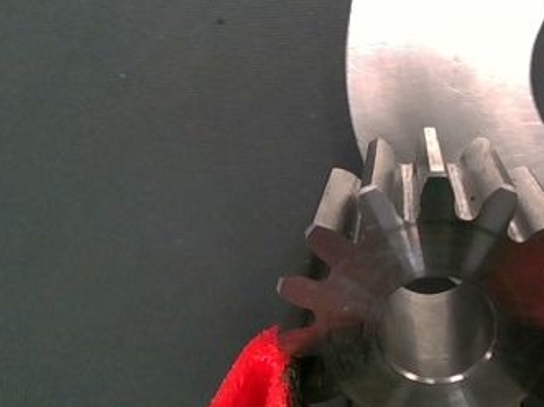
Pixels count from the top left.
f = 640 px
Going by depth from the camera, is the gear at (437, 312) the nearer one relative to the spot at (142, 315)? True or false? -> true
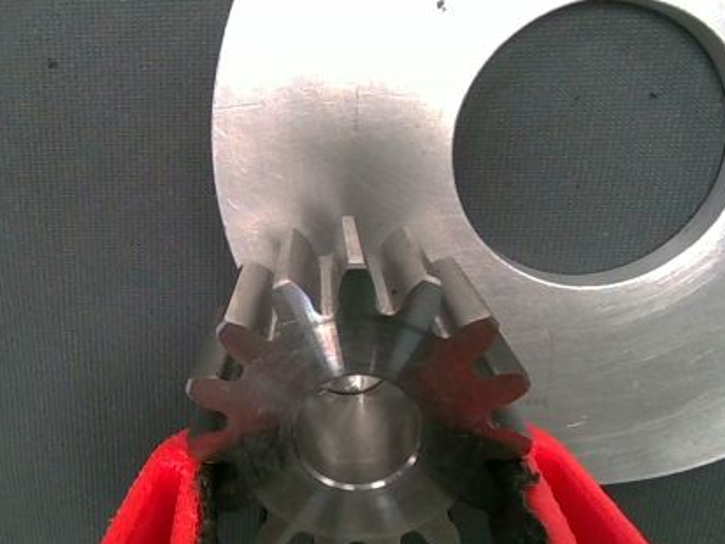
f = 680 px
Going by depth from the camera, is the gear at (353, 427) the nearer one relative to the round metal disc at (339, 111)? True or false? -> true
